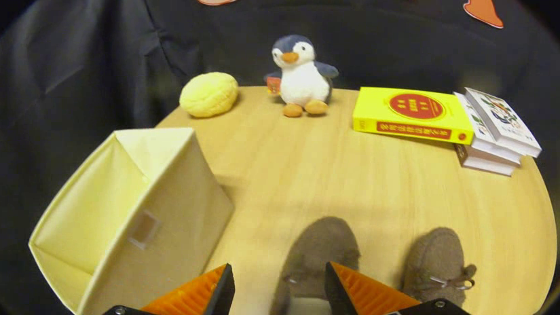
Depth order question: does the box at (133, 223) come after the penguin at (302, 77) going away from the camera?
No

Is the surface at (290, 83) at less than 280 millimetres from the camera?
No

Work out how far the yellow ball at (209, 95) is from the surface at (290, 83). Give it in millimetres. Leave out the unit.
210

Where along the depth axis is the yellow ball at (209, 95), counting from the camera? Give it in millimetres. Leave out the unit.
543

In this picture, how far from the camera is the surface at (356, 151)? Give it in millimetres. Leave out the unit.
409

Which has the lower depth value, the surface at (444, 215) or the surface at (173, 54)?
surface at (444, 215)

For my depth test, please say which of the surface at (168, 238) and the surface at (219, 39) is the farther object.
surface at (219, 39)

